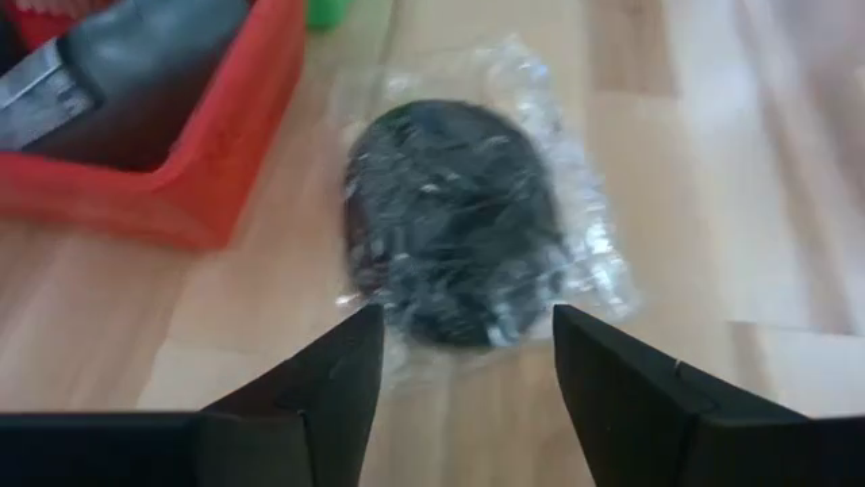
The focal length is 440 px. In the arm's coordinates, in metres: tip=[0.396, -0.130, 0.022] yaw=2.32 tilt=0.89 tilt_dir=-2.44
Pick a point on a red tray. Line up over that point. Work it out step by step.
Red tray: at (172, 204)
Where the gripper would land: (464, 357)
Offset right in the image ≈ -0.074 m
Offset up in the image ≈ 0.023 m
Image right, in the arm's axes = (cos(yaw), sin(yaw)) = (cos(2.32), sin(2.32)) = (-0.681, 0.732)
Image up, in the arm's axes = (-sin(yaw), cos(yaw)) = (-0.732, -0.681)
Move = offset right × image right + offset up × image up = -0.074 × (-0.681, 0.732) + 0.023 × (-0.732, -0.681) = (0.034, -0.070) m
Target = tip + move = (0.396, -0.130) + (0.034, -0.070) = (0.430, -0.200) m
Length of the move = √(0.034² + (-0.070)²) = 0.078 m
Lined up already (within 0.02 m)? 0.078 ≥ 0.02, so no
